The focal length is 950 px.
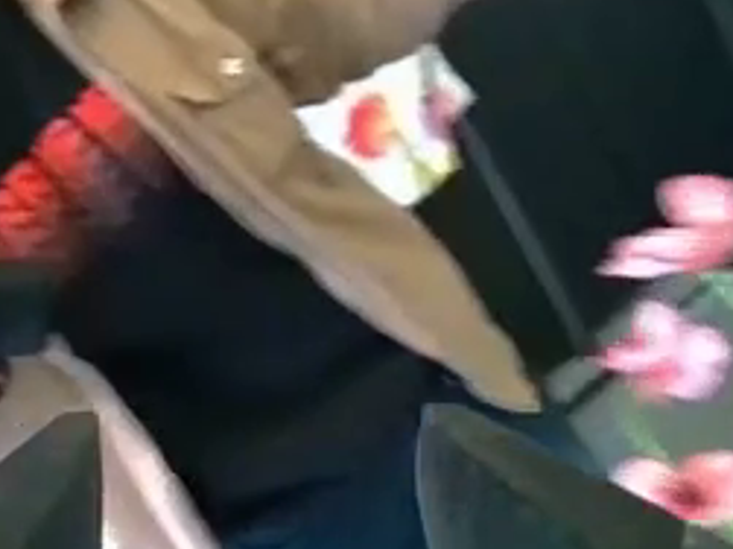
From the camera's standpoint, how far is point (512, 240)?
2.418 meters

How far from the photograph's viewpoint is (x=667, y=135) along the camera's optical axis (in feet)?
9.051

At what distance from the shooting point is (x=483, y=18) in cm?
236.2

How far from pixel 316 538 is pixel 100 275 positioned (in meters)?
0.302

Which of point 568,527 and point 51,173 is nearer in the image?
point 568,527

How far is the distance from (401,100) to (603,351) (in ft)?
2.859

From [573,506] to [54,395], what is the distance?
571 mm

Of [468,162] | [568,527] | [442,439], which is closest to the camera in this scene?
[568,527]

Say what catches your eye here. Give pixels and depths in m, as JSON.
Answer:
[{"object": "tan jacket", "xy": [238, 141], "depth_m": 0.669}]

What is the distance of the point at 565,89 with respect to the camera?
8.301ft

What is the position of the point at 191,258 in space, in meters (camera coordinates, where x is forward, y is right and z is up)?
(0.733, -0.138, 0.013)

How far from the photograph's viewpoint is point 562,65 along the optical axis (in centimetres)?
252.4

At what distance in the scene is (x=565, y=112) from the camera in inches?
99.60

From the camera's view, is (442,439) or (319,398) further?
(319,398)

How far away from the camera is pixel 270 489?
80.0 cm

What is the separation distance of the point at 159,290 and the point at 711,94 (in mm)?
2443

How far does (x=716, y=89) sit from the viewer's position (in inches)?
113.19

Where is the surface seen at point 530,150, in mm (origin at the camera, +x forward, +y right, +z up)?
(2453, 381, 303)
